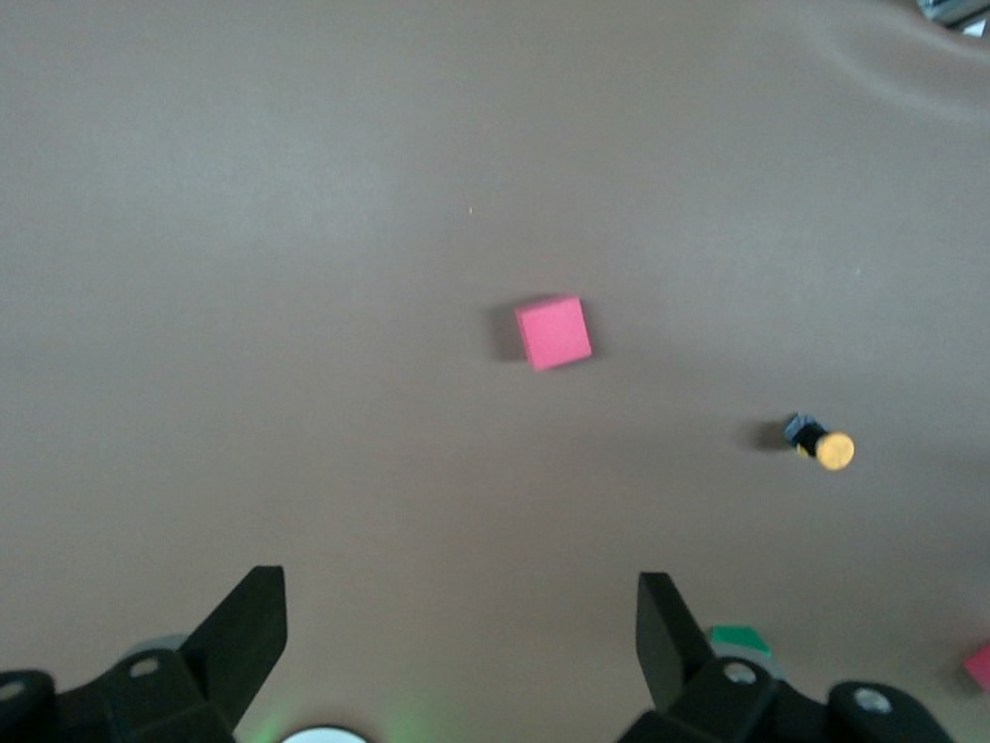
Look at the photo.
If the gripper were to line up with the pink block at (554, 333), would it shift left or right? right
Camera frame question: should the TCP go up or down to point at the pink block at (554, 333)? up
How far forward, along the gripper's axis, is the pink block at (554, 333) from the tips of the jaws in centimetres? 43.6
